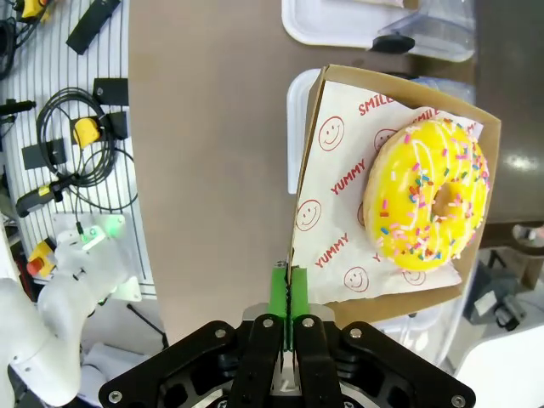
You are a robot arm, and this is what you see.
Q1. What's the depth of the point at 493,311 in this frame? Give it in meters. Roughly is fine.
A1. around 1.14 meters

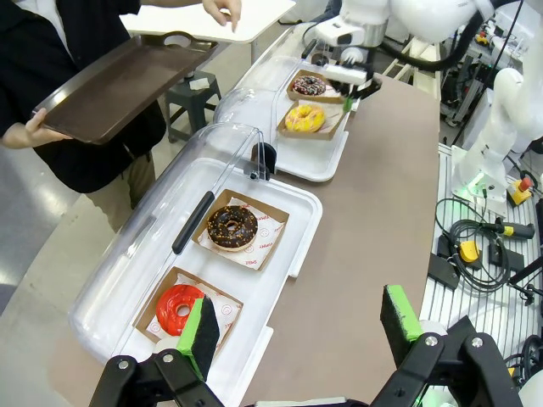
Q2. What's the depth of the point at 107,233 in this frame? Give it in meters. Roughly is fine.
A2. around 1.55 meters

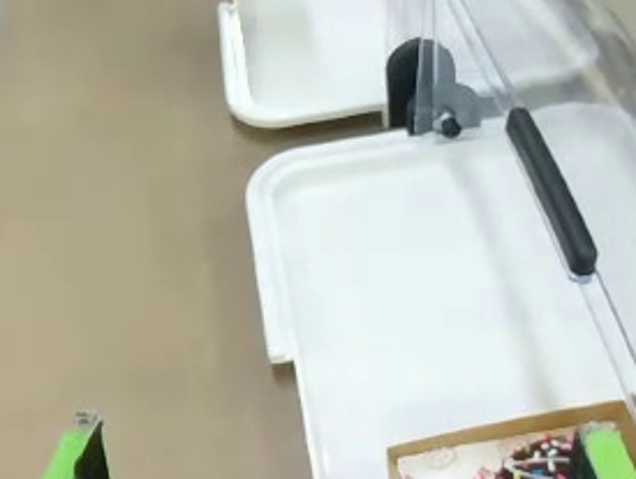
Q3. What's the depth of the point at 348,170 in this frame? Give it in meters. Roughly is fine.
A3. around 0.62 meters

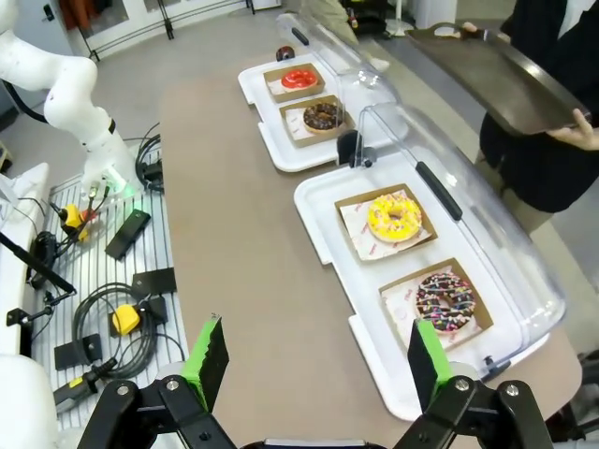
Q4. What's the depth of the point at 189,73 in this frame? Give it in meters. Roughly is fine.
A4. around 2.62 meters

